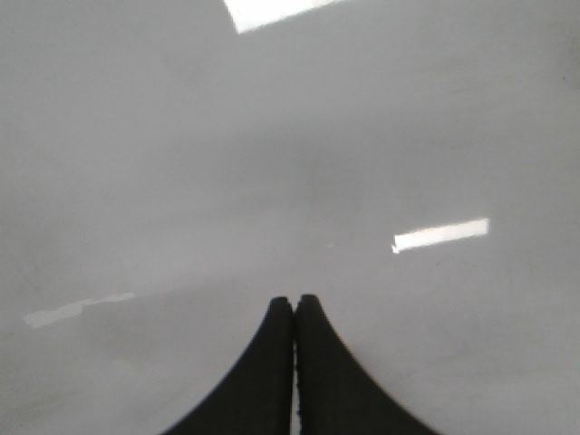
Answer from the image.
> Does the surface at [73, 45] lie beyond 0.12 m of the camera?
Yes
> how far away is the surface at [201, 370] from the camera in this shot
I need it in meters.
0.206 m
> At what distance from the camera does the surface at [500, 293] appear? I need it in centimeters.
18.5 cm
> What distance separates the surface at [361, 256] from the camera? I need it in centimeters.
19.3 cm
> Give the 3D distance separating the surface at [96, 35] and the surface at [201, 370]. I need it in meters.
0.164 m
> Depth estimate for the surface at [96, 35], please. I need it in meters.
0.211 m
